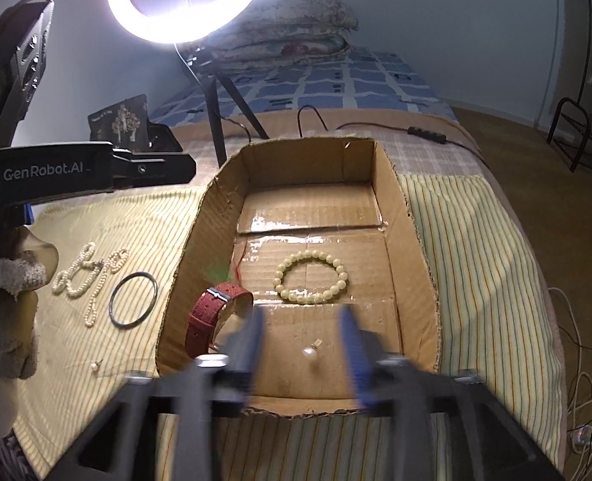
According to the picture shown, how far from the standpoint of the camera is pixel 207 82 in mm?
325

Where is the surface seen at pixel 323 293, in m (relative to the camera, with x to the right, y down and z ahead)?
(0.023, 0.045, 0.216)

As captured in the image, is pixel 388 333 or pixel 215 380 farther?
pixel 388 333

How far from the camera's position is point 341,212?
275 millimetres

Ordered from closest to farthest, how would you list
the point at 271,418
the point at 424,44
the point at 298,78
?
the point at 271,418 < the point at 298,78 < the point at 424,44

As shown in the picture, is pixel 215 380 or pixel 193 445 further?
pixel 215 380

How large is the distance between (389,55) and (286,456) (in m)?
1.506

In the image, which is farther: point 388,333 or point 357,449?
point 388,333

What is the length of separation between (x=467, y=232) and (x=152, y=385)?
295 mm

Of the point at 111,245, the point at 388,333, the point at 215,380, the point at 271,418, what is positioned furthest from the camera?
the point at 111,245

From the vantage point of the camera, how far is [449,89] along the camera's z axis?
4.028 feet

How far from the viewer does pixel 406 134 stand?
39.9cm

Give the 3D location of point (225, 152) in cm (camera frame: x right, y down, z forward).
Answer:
(-11.2, -13.9, 38.7)

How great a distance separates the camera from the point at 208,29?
262 millimetres

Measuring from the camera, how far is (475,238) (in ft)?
0.762

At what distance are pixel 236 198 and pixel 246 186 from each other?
1.19 inches

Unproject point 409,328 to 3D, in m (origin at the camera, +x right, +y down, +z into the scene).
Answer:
(0.083, 0.064, 0.171)

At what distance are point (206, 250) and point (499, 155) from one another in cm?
131.4

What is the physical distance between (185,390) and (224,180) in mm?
240

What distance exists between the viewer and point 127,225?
32.6 cm

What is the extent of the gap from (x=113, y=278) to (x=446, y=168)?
476mm

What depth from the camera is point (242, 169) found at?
29.9cm

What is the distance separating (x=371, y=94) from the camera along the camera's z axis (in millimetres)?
596
